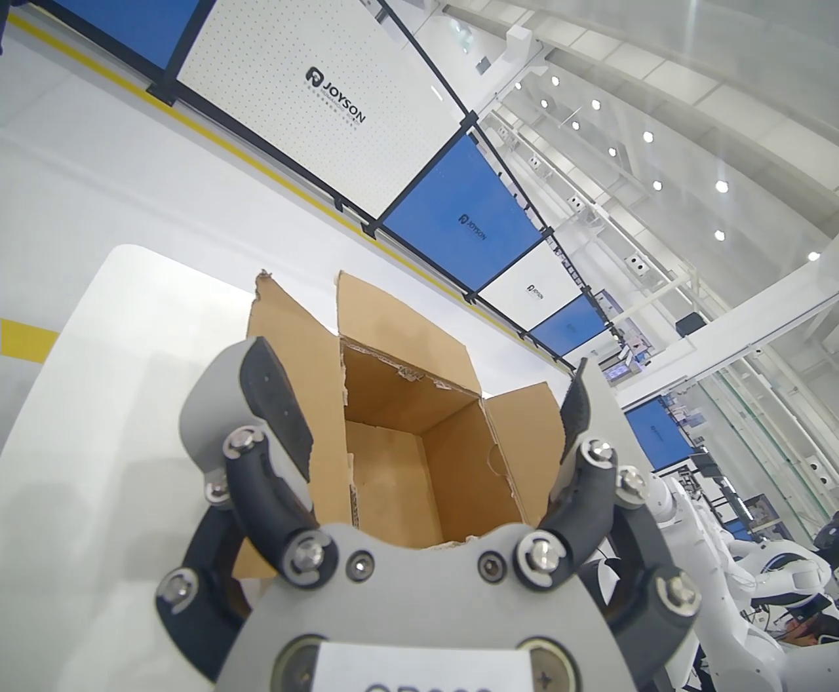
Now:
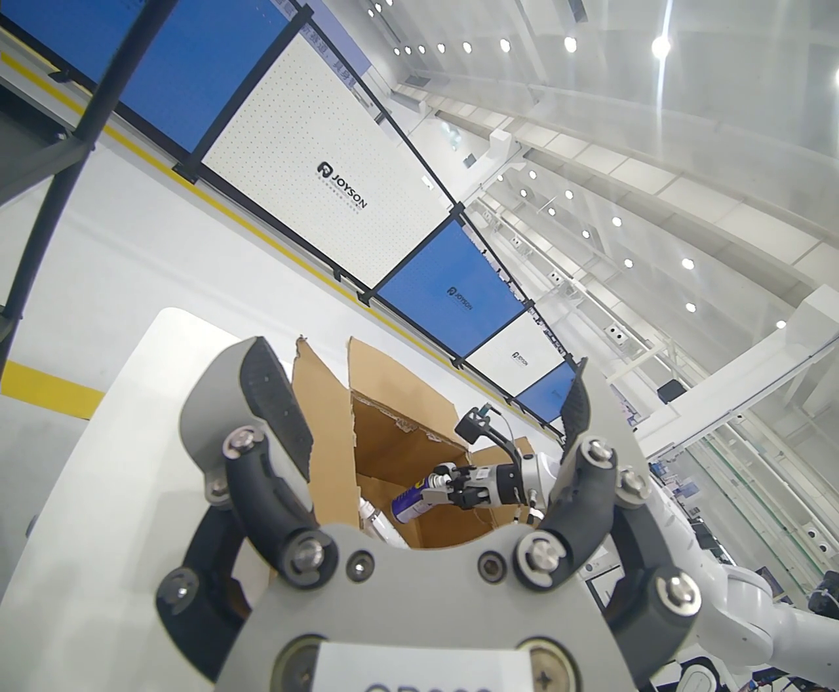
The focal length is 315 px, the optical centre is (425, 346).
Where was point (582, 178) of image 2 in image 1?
[612, 84]
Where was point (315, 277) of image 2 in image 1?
[314, 207]
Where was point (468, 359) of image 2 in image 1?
[481, 293]
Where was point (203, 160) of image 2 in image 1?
[178, 76]
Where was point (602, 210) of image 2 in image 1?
[633, 123]
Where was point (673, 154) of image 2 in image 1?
[715, 59]
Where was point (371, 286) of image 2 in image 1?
[376, 215]
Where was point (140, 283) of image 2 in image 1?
[122, 222]
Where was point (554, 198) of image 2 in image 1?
[579, 109]
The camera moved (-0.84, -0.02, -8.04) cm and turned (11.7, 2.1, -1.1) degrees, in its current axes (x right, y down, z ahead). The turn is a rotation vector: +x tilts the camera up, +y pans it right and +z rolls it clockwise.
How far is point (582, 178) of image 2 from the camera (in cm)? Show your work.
Same point in image 1: (612, 84)
Lens distortion: too large to triangulate
Depth ≈ 591.2 cm
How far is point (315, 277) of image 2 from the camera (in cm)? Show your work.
Same point in image 1: (314, 207)
Lens distortion: small
Without the rotation = (314, 207) rotated by (-11.7, -2.1, 1.1) degrees = (311, 275)
Parallax in x = 311 - 315 = -4 px, too small to triangulate
Depth ≈ 236.2 cm
